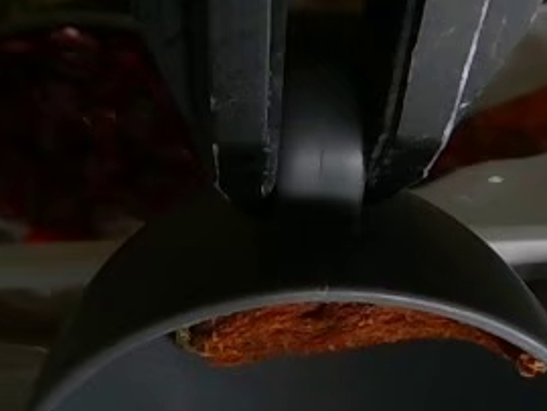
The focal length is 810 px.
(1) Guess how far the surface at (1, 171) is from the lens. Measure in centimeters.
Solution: 35.5
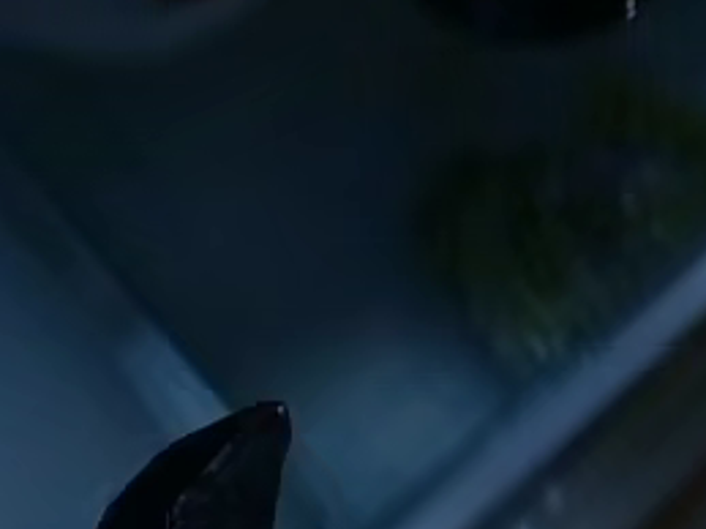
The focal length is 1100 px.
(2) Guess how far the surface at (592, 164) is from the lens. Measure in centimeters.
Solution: 37.5
